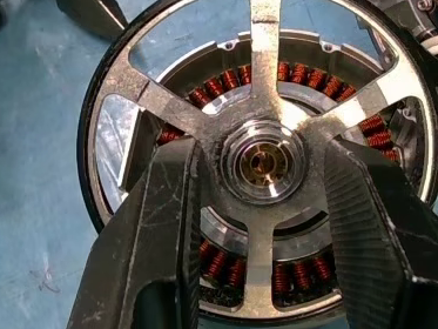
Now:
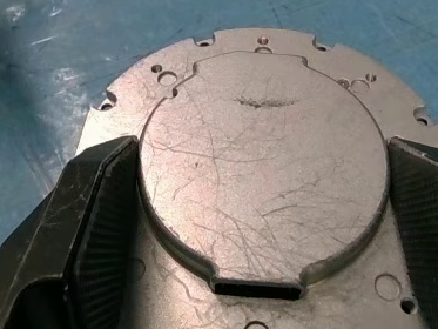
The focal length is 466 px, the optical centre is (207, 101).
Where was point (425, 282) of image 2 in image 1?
on the gripper
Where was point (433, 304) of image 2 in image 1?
on the gripper
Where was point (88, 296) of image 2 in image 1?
on the gripper
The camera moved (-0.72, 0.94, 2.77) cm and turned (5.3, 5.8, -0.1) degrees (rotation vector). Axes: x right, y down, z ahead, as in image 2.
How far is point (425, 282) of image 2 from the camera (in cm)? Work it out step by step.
Match in image 1: it moves with the camera, so can't triangulate
Depth by eye ≈ 8.3 cm
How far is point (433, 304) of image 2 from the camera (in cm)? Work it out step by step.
Match in image 1: it moves with the camera, so can't triangulate
Depth by eye ≈ 7.9 cm
